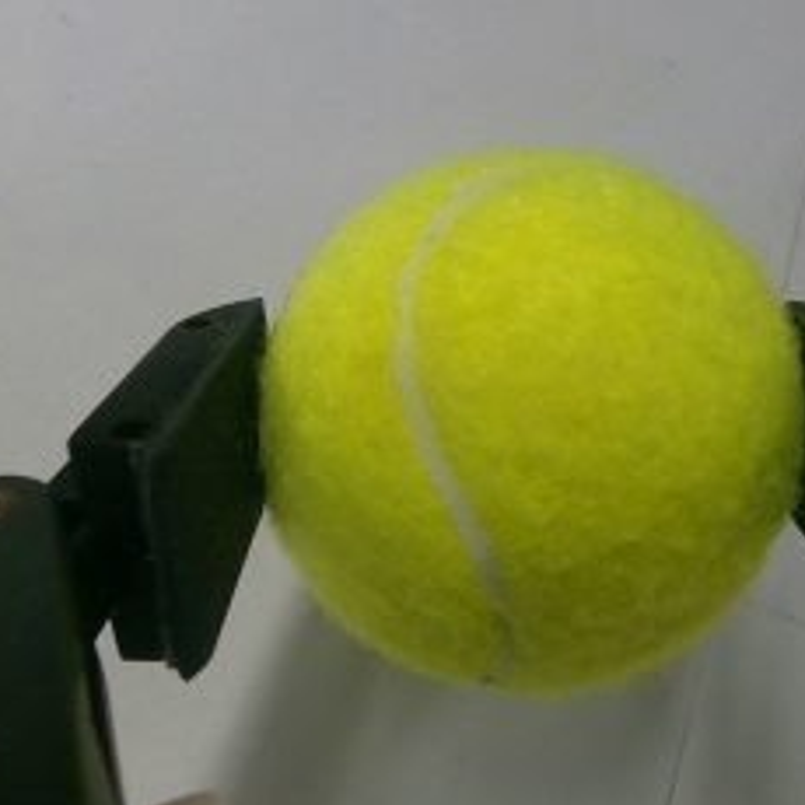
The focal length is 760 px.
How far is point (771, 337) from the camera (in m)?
0.088
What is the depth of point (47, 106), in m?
0.175
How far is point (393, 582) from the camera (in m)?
0.085
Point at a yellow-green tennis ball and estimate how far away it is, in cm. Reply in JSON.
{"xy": [530, 376], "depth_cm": 7.8}
